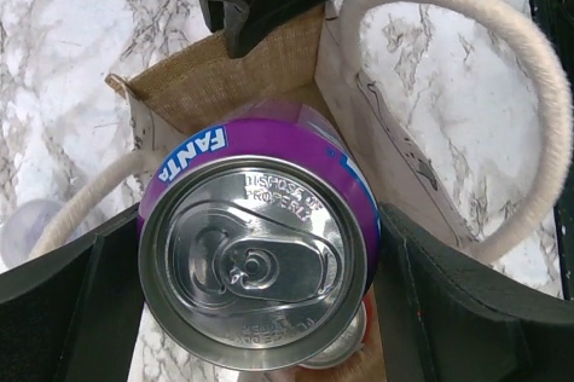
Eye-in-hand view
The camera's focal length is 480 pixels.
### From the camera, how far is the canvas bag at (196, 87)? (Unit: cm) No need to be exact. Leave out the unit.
30

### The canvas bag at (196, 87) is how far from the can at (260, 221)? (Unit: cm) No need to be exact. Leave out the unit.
20

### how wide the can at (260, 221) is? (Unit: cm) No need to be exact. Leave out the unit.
6

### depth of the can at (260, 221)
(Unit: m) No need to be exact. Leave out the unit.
0.11

